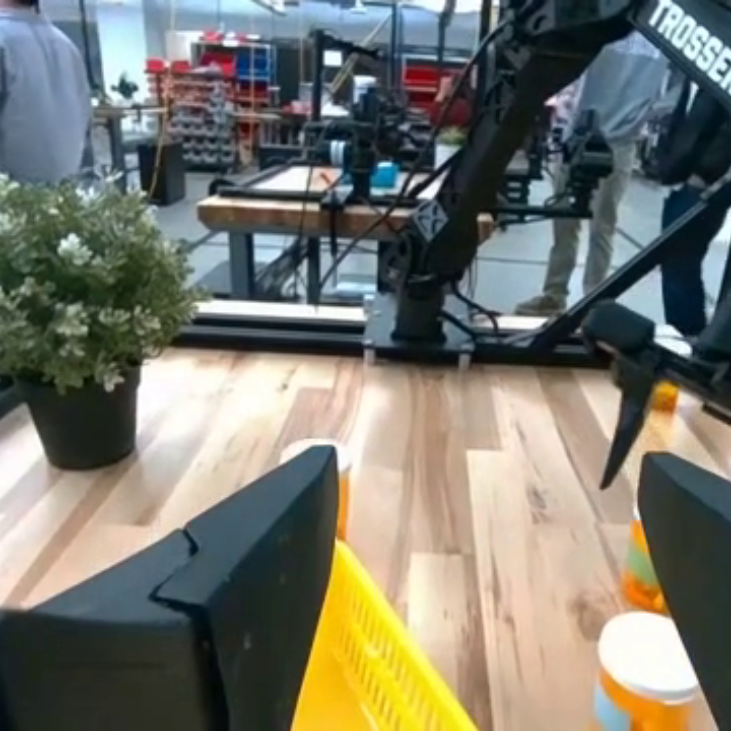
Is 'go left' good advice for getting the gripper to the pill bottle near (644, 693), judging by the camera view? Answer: No.
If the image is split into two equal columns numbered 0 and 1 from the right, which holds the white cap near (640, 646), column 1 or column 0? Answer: Column 0.
